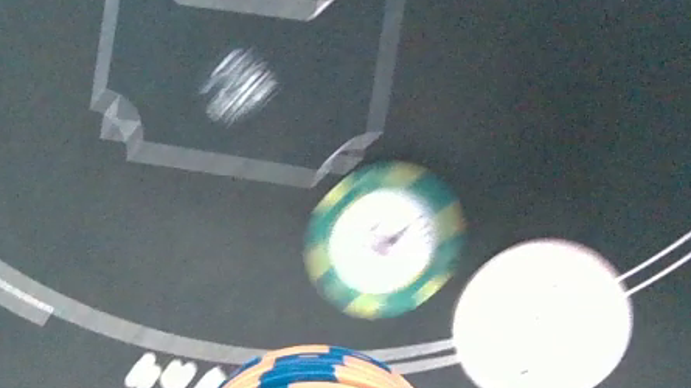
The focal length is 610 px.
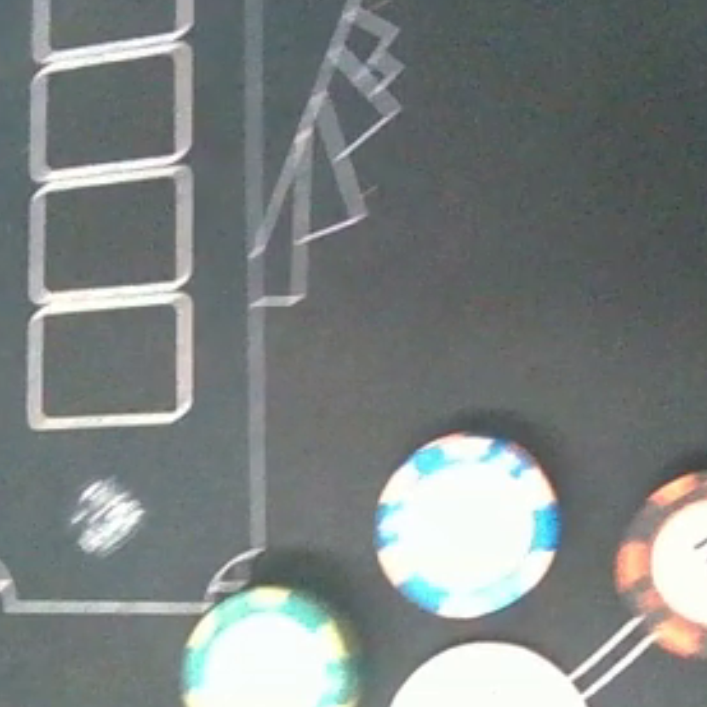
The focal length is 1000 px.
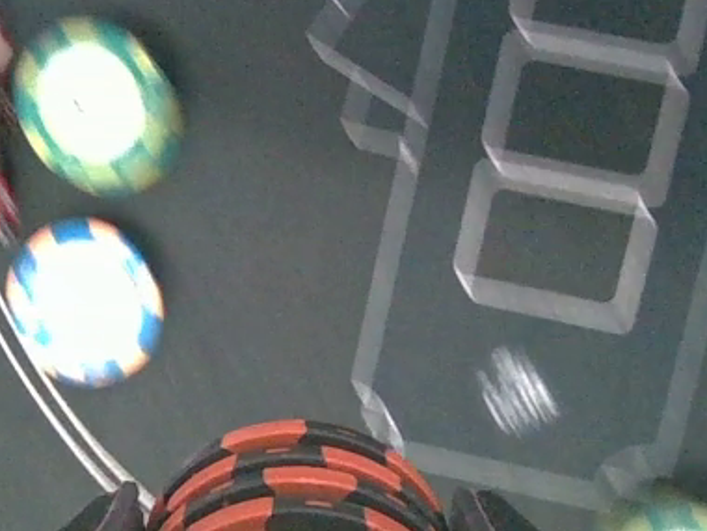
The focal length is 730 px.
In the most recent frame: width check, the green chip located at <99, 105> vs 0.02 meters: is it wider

Yep.

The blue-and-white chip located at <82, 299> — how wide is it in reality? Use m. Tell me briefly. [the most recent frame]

Probably around 0.043 meters.

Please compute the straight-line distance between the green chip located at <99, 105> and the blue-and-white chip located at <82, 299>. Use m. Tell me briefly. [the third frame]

I get 0.053 meters.

